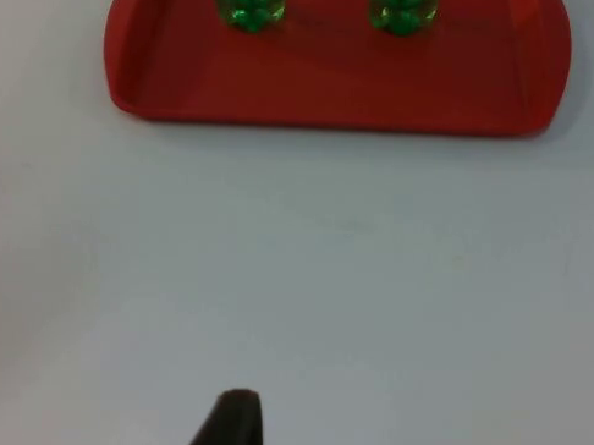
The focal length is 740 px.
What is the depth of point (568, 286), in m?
0.48
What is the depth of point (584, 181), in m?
0.54
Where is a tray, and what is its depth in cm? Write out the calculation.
Location: (331, 80)
Edge pixels: (105, 30), (571, 47)
Apparent span = √((571 - 105)² + (47 - 30)²) = 466 px
Actual span ≈ 38.5 cm
Depth = focal length × actual span / apparent span = 740 × 38.5 / 466 = 61.1 cm
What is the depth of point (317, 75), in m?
0.63
